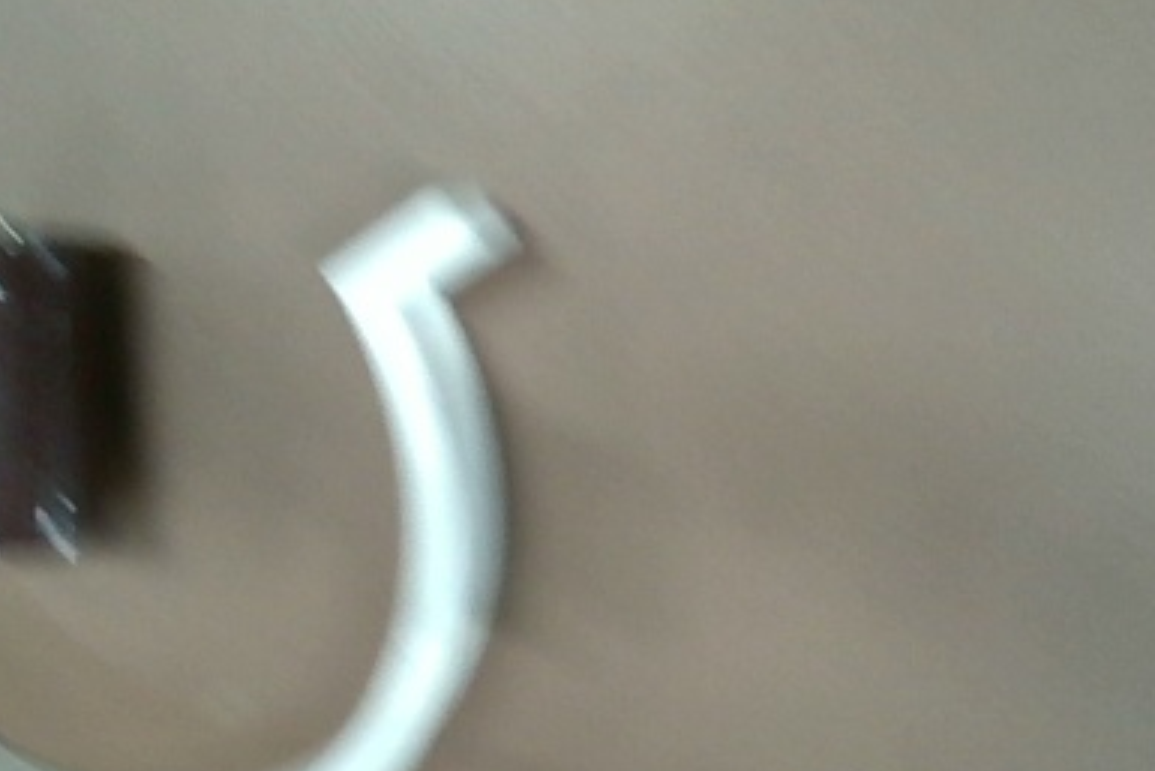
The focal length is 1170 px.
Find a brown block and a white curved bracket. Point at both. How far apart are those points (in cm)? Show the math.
Brown block: at (31, 385), depth ~ 21.9 cm
White curved bracket: at (421, 685), depth ~ 21.5 cm
Offset across the image ~ 9.3 cm
Depth offset = 21.9 - 21.5 = 0.4 cm
Total distance = sqrt(offset across the image**2 + depth offset**2) = sqrt(9.3**2 + 0.4**2) = 9.3 cm
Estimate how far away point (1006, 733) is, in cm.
21.5
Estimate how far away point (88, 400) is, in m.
0.23
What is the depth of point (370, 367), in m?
0.23
